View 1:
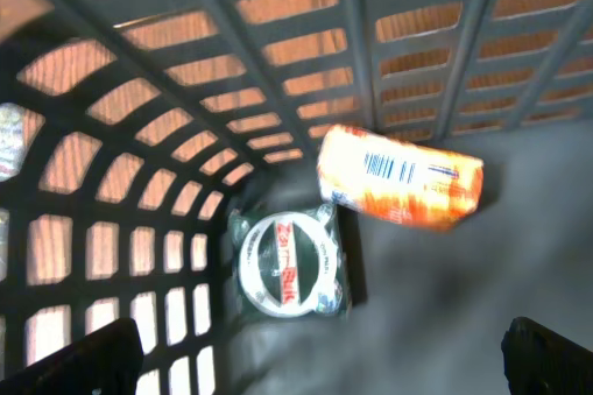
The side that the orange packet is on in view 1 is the right.
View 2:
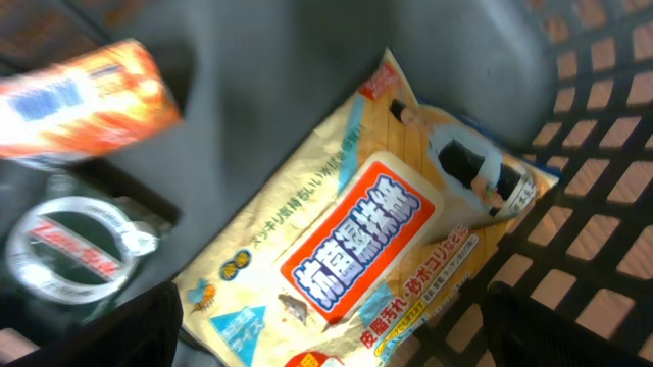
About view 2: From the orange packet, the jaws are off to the right as seen in the photo.
